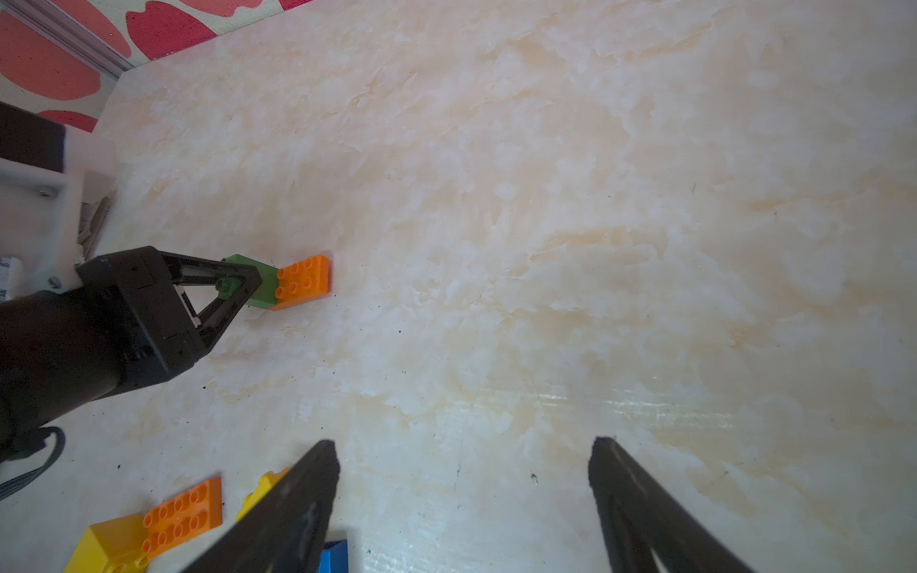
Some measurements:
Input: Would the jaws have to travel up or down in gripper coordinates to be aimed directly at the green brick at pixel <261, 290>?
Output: down
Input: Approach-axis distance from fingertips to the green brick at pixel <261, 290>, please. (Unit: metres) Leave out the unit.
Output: 0.156
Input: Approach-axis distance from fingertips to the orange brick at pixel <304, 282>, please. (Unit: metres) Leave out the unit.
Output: 0.173
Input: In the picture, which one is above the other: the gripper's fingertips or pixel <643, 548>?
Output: the gripper's fingertips
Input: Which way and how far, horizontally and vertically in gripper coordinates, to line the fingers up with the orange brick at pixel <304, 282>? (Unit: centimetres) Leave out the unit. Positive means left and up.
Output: 13.2, -3.6
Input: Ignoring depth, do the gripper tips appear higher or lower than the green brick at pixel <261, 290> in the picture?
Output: lower
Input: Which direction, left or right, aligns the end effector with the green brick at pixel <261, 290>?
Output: left
